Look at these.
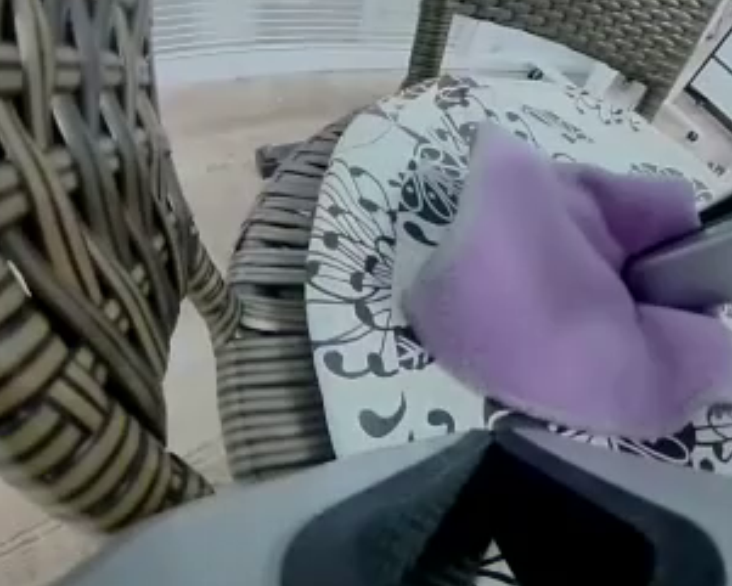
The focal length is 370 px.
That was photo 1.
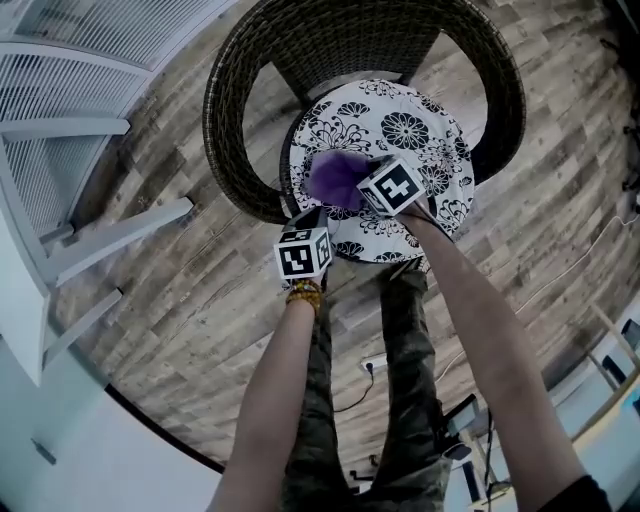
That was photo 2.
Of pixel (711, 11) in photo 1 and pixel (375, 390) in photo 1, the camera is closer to pixel (375, 390) in photo 1.
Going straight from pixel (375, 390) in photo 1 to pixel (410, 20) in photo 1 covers 1.183 m.
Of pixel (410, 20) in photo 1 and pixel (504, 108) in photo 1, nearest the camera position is pixel (504, 108) in photo 1.
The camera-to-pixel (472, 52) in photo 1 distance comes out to 1.051 m.
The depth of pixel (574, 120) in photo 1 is 0.236 m.
